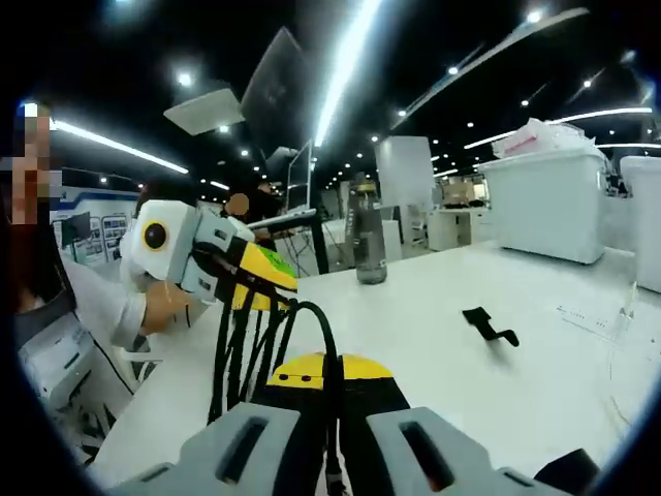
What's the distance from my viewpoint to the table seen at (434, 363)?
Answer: 19.9 cm
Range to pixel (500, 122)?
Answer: 329.1 cm
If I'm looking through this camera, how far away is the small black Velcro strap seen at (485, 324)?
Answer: 23.6 cm
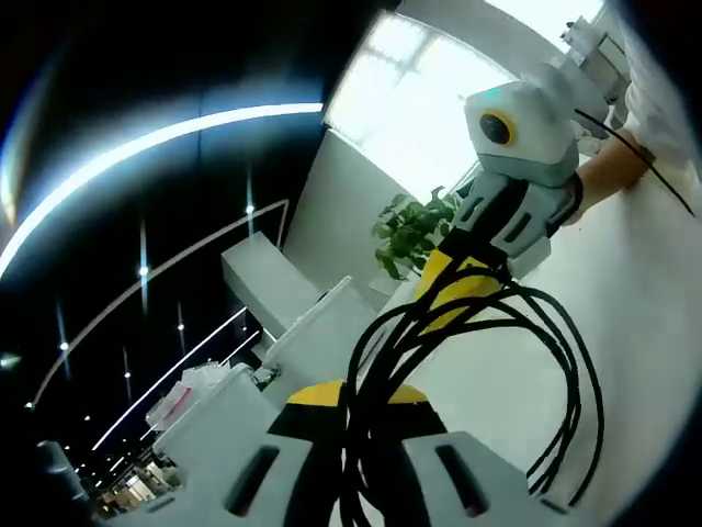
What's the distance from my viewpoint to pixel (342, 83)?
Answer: 217.7 cm
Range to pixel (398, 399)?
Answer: 8.1 cm
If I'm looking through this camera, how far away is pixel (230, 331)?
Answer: 487.1 cm
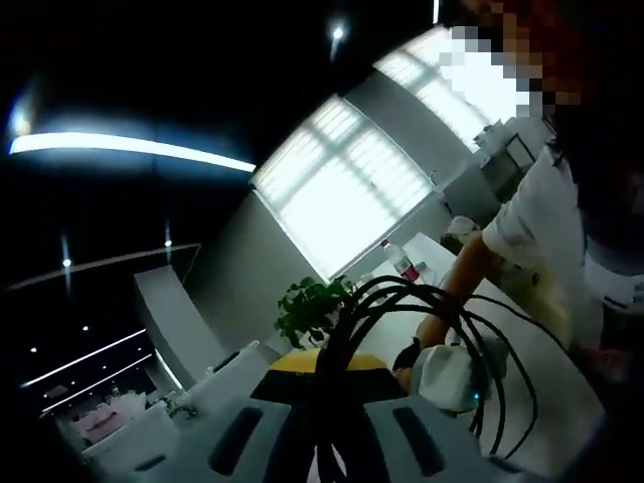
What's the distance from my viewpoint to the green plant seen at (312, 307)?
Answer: 92.7 cm
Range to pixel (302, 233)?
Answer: 278.5 cm
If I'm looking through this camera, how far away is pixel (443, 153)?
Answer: 205.6 cm
